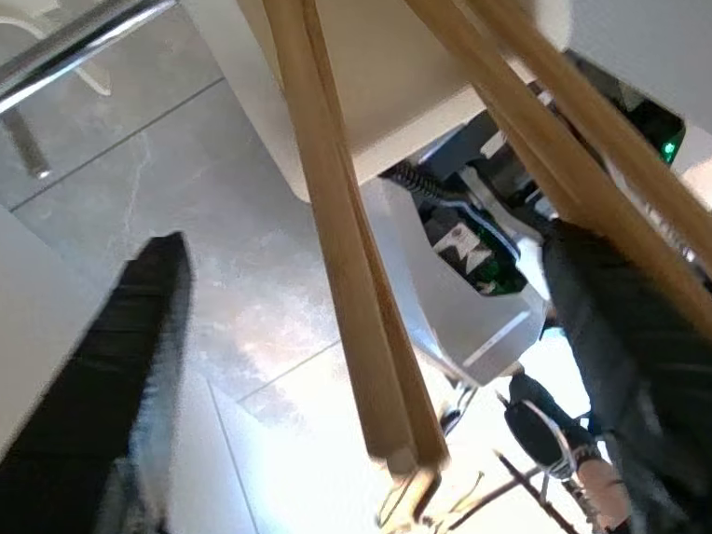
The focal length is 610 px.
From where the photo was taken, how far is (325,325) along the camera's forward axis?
3.894 feet

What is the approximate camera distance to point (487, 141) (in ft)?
2.196

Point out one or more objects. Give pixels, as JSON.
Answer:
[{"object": "caddy", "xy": [393, 92]}]

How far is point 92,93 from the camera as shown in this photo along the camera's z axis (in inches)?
26.62

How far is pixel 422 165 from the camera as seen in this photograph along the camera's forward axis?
2.194ft

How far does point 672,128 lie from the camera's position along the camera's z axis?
2.641 ft
